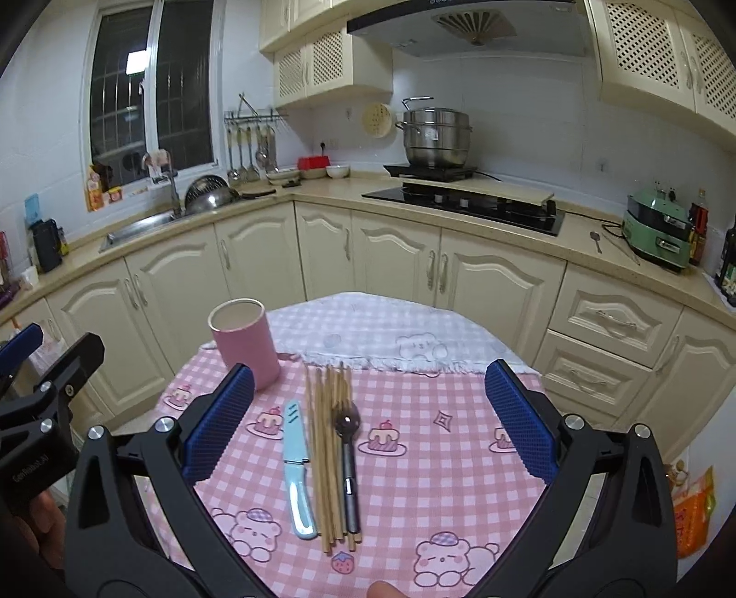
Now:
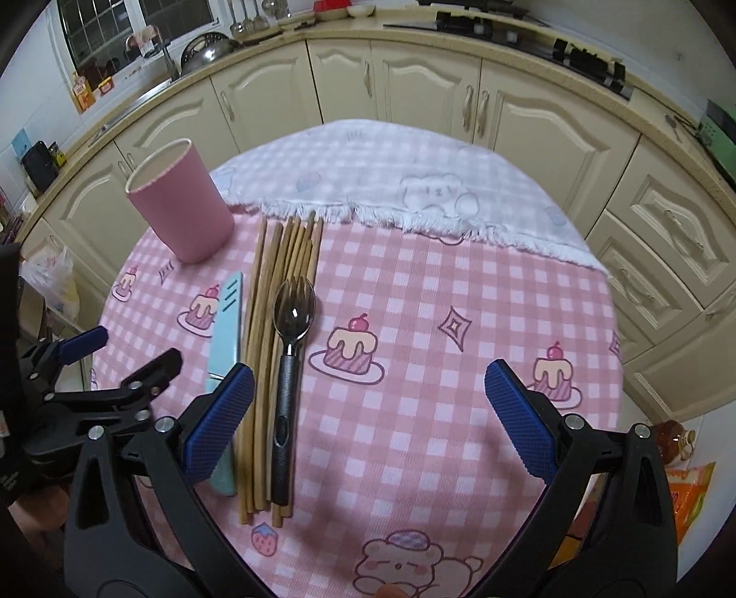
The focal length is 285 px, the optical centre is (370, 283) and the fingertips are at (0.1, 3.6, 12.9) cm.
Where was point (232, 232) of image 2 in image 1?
[280, 372]
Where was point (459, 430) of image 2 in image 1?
[457, 471]
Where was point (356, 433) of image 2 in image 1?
[396, 483]
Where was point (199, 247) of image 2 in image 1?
[260, 380]
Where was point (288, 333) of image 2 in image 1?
[344, 431]
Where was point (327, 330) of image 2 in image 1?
[367, 431]
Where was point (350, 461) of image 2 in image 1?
[396, 499]
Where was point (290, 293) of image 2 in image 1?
[341, 409]
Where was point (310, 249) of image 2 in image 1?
[345, 385]
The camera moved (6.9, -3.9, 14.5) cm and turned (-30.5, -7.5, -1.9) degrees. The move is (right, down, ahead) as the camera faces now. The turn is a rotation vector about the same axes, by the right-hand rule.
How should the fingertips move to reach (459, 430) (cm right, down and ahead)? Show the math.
Match in image 1: (457, 471)
Lens distortion: too large to triangulate
Depth by eye ~ 16.1 cm
Right of the camera ~ 5.8 cm
Down from the camera ~ 9.6 cm
From the fingertips = (right, down, depth) - fingertips = (5.8, 9.6, 16.1) - (0.1, 3.6, 12.9) = (5.7, 6.0, 3.2) cm
If I closed now, would that point be between the fingertips? no
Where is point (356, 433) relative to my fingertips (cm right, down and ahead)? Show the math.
Match in image 1: (396, 483)
Lens distortion: too large to triangulate
Depth by eye ~ 16.8 cm
Right of the camera ~ -0.9 cm
Down from the camera ~ 9.9 cm
From the fingertips = (right, down, depth) - fingertips = (-0.9, 9.9, 16.8) - (0.1, 3.6, 12.9) = (-1.0, 6.3, 3.9) cm
If I closed now, would that point be between the fingertips? no
